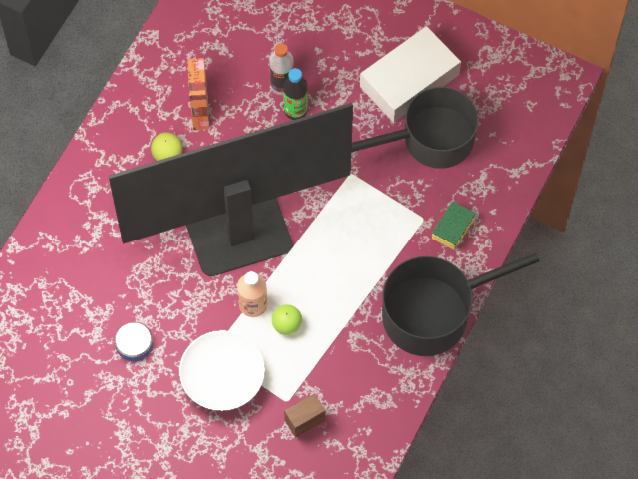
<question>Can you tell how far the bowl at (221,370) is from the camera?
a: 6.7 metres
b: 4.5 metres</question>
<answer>b</answer>
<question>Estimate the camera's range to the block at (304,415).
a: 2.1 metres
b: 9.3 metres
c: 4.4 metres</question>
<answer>c</answer>
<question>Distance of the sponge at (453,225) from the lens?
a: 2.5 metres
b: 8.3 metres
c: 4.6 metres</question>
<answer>c</answer>
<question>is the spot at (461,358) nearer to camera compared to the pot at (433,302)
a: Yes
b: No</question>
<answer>b</answer>
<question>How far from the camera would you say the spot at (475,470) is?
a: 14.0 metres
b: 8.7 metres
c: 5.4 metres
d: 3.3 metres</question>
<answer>c</answer>
